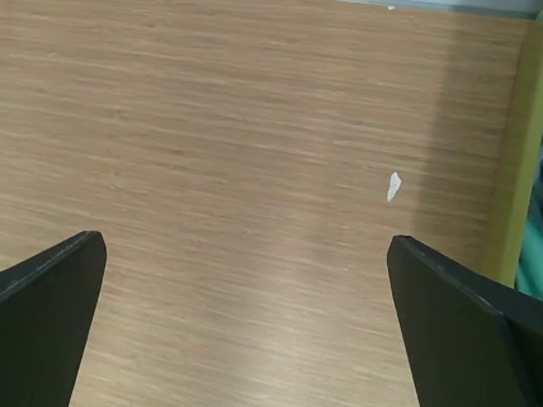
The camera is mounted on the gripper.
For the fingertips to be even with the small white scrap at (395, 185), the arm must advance 22.9cm.
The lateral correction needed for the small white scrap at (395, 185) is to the right.
